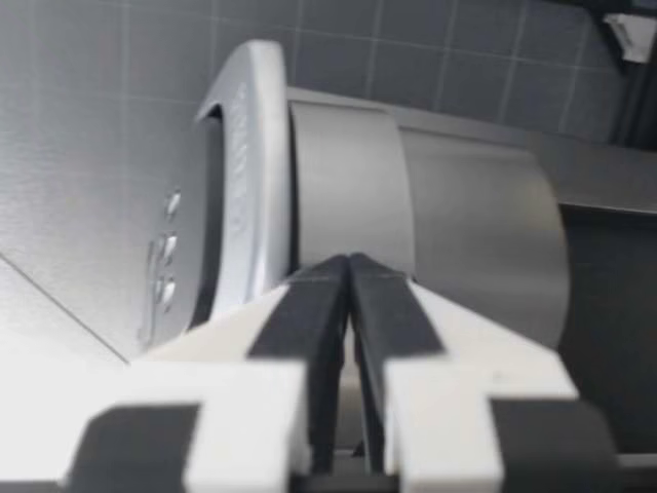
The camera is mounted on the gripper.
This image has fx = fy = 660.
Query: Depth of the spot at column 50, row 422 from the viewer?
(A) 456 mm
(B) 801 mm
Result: (A)
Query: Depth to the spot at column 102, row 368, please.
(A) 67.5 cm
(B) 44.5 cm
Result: (B)
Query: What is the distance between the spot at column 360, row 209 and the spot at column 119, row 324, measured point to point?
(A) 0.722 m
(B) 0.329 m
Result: (B)
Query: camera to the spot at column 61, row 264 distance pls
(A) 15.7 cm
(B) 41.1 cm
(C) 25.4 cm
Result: (B)
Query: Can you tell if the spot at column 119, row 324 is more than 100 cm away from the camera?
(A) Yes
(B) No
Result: (B)
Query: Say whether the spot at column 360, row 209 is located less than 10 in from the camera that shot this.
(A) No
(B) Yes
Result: (B)
